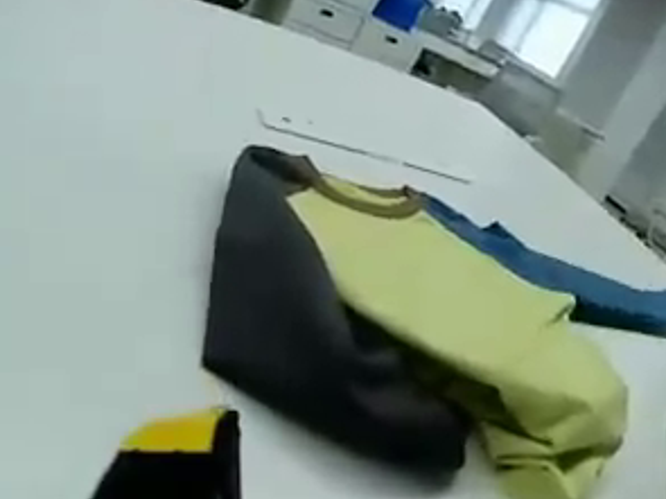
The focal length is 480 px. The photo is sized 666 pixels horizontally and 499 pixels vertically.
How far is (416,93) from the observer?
98.0cm

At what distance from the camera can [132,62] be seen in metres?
0.487

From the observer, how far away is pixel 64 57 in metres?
0.427

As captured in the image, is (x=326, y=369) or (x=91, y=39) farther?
(x=91, y=39)

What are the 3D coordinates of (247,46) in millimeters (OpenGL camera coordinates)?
(-156, 329, -735)

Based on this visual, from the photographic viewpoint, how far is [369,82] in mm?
884

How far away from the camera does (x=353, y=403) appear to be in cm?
19.8

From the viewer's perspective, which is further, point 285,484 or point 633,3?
point 633,3

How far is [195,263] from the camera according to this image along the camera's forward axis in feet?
0.926

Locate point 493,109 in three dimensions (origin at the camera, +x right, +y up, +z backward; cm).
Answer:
(92.9, 83.2, -261.4)

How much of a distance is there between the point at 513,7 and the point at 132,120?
21.191ft

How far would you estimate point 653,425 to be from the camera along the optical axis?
0.305m

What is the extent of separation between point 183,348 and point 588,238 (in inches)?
24.63

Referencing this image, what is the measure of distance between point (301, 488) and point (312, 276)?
10.5cm

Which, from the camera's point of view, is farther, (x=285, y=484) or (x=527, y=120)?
(x=527, y=120)

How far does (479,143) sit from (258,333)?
74.6 centimetres

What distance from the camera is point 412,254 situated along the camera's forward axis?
0.384 meters

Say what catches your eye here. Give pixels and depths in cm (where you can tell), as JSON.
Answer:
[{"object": "garment", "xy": [416, 319]}, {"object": "thin pale strip", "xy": [360, 145], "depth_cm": 56.2}]
